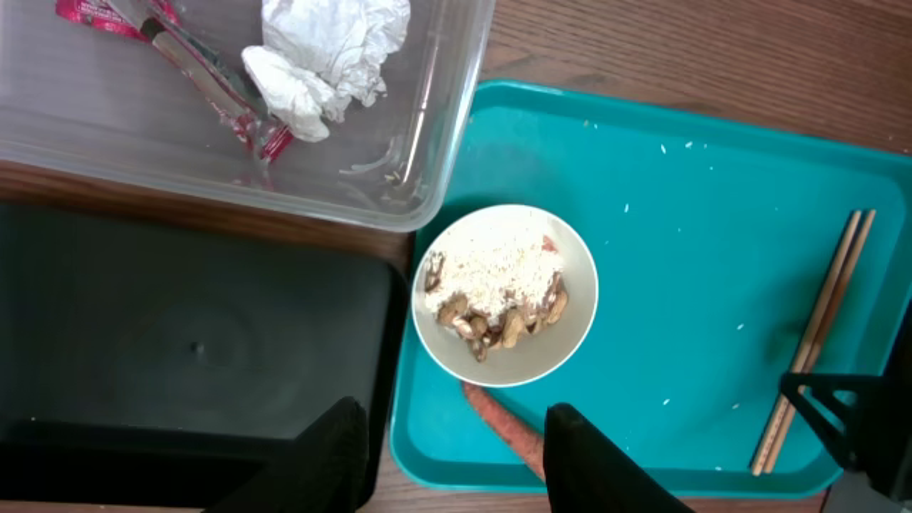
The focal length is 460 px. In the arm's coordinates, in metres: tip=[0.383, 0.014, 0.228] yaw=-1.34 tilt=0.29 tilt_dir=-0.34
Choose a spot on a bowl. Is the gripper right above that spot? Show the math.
Bowl: pixel (515, 365)
Going straight down, the gripper lands at: (403, 236)
Error right in the picture ~ 0.073 m
Error up in the picture ~ -0.084 m
Picture right, in the arm's axes = (cos(yaw), sin(yaw)) = (cos(-1.34), sin(-1.34)) = (0.229, -0.973)
Picture up, in the arm's axes = (-sin(yaw), cos(yaw)) = (0.973, 0.229)
Move = error right * picture right + error up * picture up = 0.073 * (0.229, -0.973) + (-0.084) * (0.973, 0.229) = (-0.065, -0.090) m
New position = tip + move = (0.383, 0.014) + (-0.065, -0.090) = (0.318, -0.076) m
Length of the move = sqrt((-0.065)**2 + (-0.090)**2) = 0.111 m
Lined up (within 0.02 m)? 0.111 >= 0.02, so no
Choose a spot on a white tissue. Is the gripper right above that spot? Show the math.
White tissue: pixel (331, 37)
Going straight down, the gripper lands at: (403, 236)
Error right in the picture ~ -0.038 m
Error up in the picture ~ 0.117 m
Picture right, in the arm's axes = (cos(yaw), sin(yaw)) = (cos(-1.34), sin(-1.34)) = (0.229, -0.973)
Picture up, in the arm's axes = (-sin(yaw), cos(yaw)) = (0.973, 0.229)
Move = error right * picture right + error up * picture up = -0.038 * (0.229, -0.973) + 0.117 * (0.973, 0.229) = (0.105, 0.064) m
New position = tip + move = (0.383, 0.014) + (0.105, 0.064) = (0.488, 0.078) m
Length of the move = sqrt(0.105**2 + 0.064**2) = 0.123 m
Lined up (within 0.02 m)? 0.123 >= 0.02, so no
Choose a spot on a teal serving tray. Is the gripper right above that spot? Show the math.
Teal serving tray: pixel (707, 201)
Going straight down, the gripper lands at: (403, 236)
Error right in the picture ~ 0.228 m
Error up in the picture ~ 0.023 m
Picture right, in the arm's axes = (cos(yaw), sin(yaw)) = (cos(-1.34), sin(-1.34)) = (0.229, -0.973)
Picture up, in the arm's axes = (-sin(yaw), cos(yaw)) = (0.973, 0.229)
Move = error right * picture right + error up * picture up = 0.228 * (0.229, -0.973) + 0.023 * (0.973, 0.229) = (0.075, -0.217) m
New position = tip + move = (0.383, 0.014) + (0.075, -0.217) = (0.458, -0.203) m
Length of the move = sqrt(0.075**2 + (-0.217)**2) = 0.230 m
Lined up (within 0.02 m)? 0.230 >= 0.02, so no
